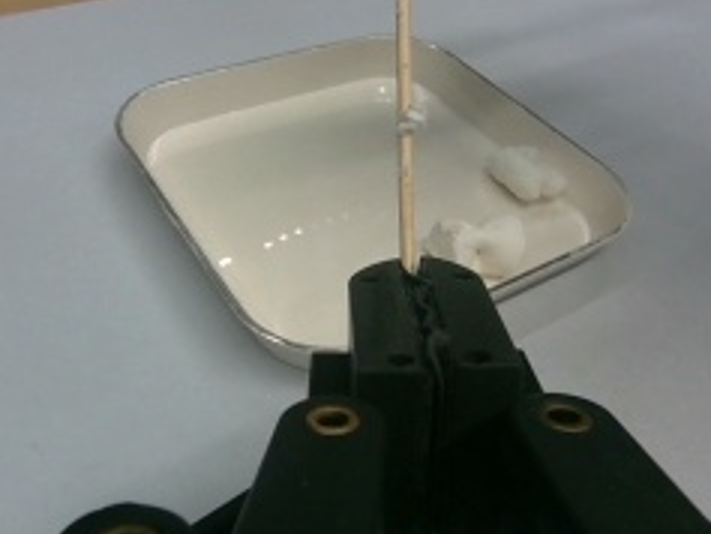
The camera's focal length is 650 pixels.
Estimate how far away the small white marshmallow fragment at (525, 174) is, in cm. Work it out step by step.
Actual size ~ 2.6 cm
Edges: (501, 150), (548, 197)
Apparent size = sqrt((548 - 501)**2 + (197 - 150)**2) = 66 px
Distance = focal length * actual size / apparent size = 650 * 2.6 / 66 = 25.6 cm
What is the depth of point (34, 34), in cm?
31.4
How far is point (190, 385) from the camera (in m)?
0.188
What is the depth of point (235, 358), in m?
0.195
